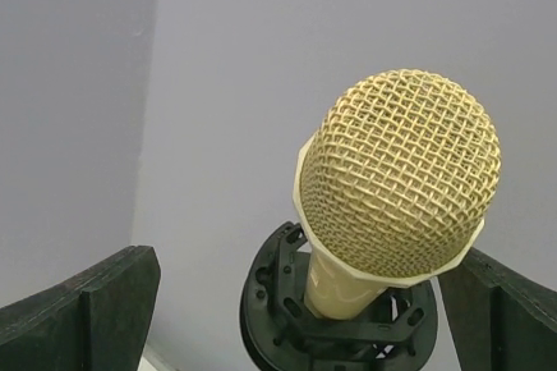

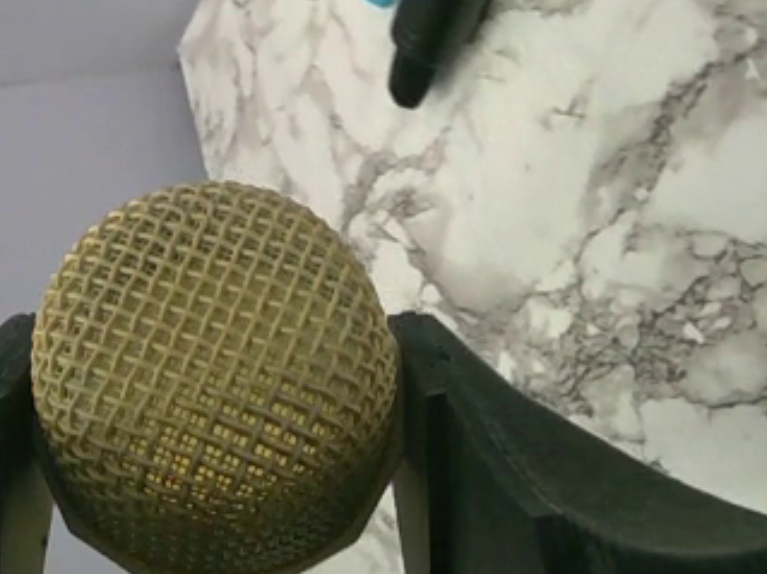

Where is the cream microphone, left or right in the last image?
Left
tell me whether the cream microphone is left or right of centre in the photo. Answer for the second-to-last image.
Right
